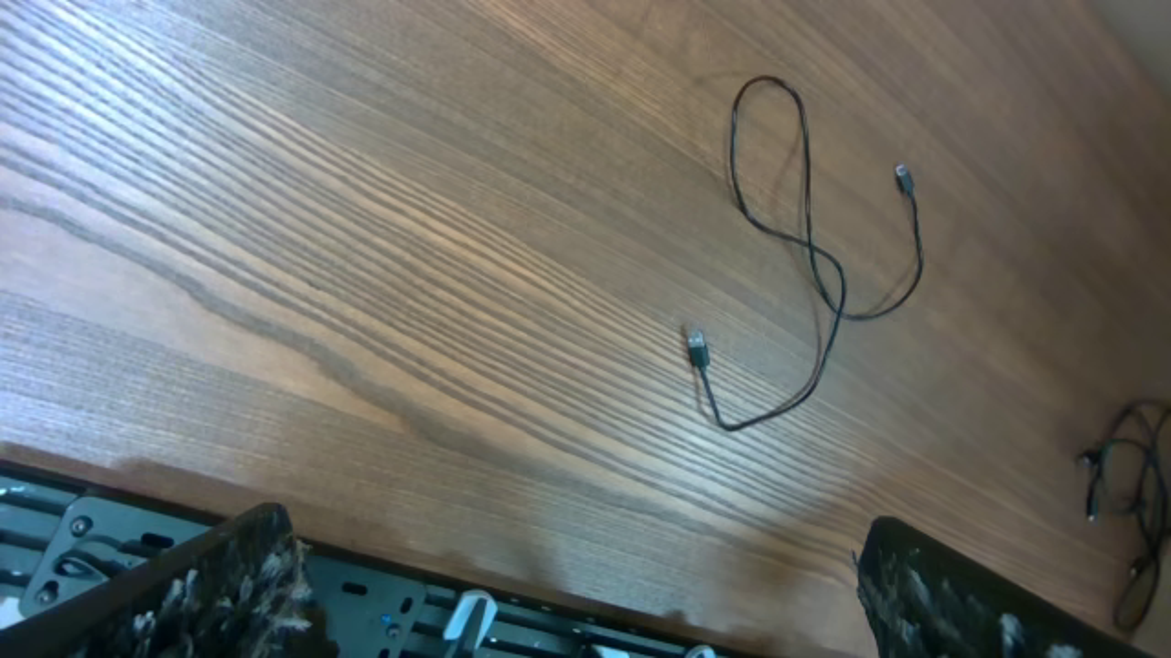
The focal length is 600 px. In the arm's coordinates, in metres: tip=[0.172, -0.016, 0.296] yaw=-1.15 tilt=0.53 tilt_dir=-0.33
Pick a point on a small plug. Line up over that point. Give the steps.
Small plug: at (698, 346)
Going straight down, the gripper lands at: (407, 344)
Offset right in the picture ≈ 0.218 m
Offset up in the picture ≈ -0.008 m
Picture right, in the arm's axes = (cos(yaw), sin(yaw)) = (cos(-1.15), sin(-1.15)) = (0.408, -0.913)
Picture up, in the arm's axes = (-sin(yaw), cos(yaw)) = (0.913, 0.408)
Move = offset right × picture right + offset up × picture up = 0.218 × (0.408, -0.913) + (-0.008) × (0.913, 0.408) = (0.082, -0.202) m
New position = tip + move = (0.172, -0.016) + (0.082, -0.202) = (0.254, -0.218) m
Distance to move = √(0.082² + (-0.202)²) = 0.218 m
Lined up before the move (within 0.02 m)? 0.218 ≥ 0.02, so no
